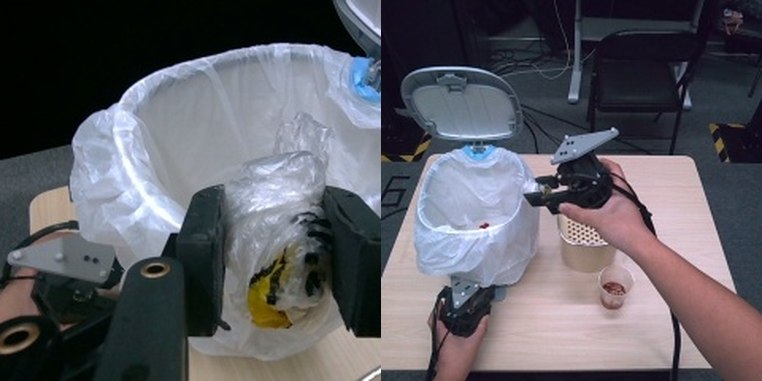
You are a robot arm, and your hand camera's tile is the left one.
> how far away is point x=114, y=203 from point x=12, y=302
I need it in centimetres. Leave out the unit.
17.1
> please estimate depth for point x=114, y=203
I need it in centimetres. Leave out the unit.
20.7
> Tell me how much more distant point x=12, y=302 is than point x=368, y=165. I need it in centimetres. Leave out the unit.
4.7
